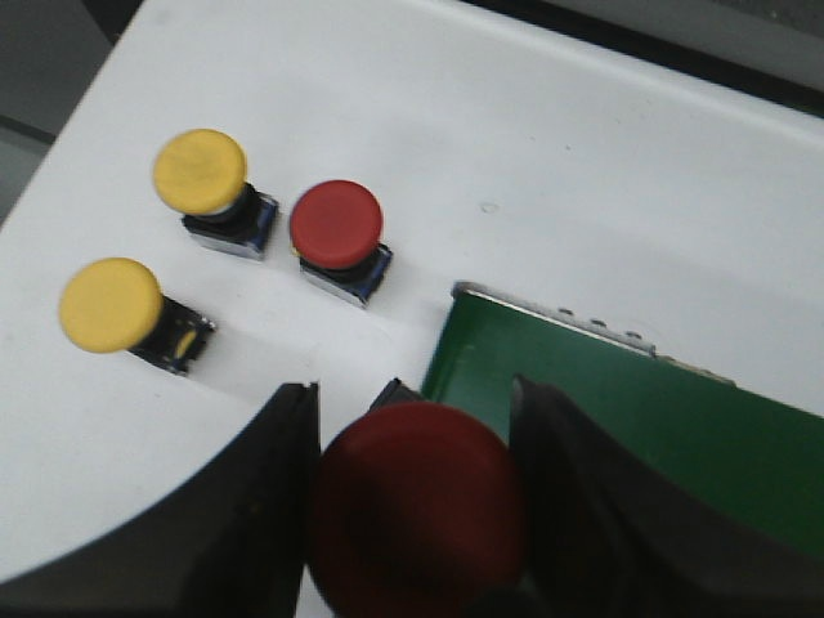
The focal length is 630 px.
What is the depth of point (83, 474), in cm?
29.7
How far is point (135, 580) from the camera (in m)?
0.06
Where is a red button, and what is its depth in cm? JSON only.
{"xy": [336, 224], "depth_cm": 25.3}
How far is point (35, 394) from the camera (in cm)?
30.7
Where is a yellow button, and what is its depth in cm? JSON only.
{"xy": [112, 299], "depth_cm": 24.5}
